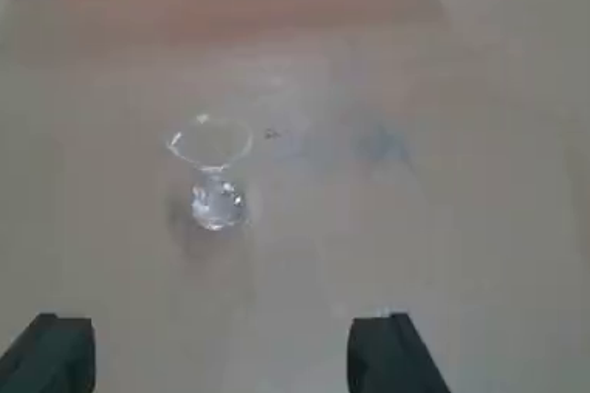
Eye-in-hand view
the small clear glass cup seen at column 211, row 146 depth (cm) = 35.5
